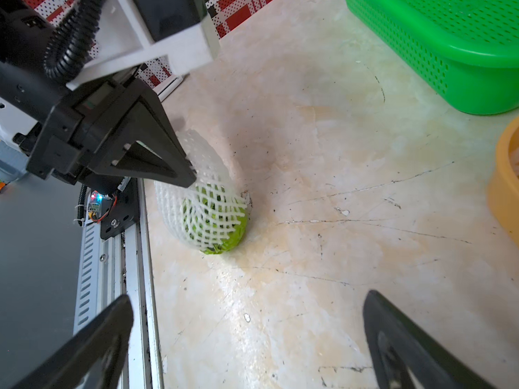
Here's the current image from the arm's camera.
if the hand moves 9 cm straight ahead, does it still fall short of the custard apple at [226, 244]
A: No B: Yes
B
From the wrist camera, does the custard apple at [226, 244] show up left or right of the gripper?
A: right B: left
B
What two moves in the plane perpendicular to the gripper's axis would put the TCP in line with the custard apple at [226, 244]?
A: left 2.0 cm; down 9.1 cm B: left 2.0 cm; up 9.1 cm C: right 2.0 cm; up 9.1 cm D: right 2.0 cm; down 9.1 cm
A
